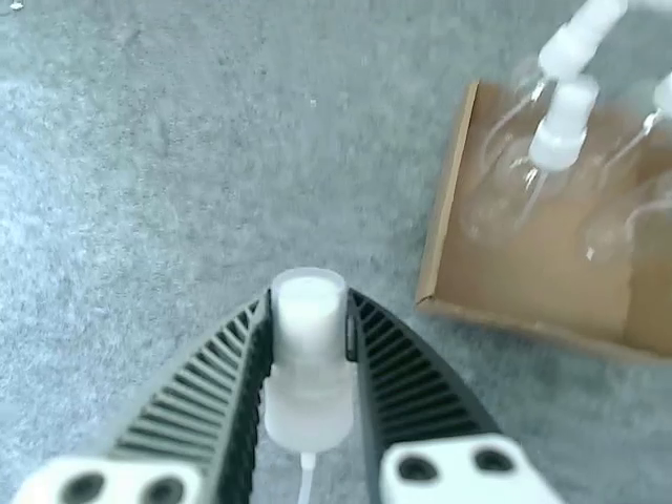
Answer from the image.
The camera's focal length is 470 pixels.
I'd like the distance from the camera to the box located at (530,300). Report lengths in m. 0.359
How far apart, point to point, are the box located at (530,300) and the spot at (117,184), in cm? 34.9
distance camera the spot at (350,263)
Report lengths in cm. 37.3
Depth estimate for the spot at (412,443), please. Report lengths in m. 0.085
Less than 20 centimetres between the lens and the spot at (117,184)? nope
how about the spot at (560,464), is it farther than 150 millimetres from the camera yep
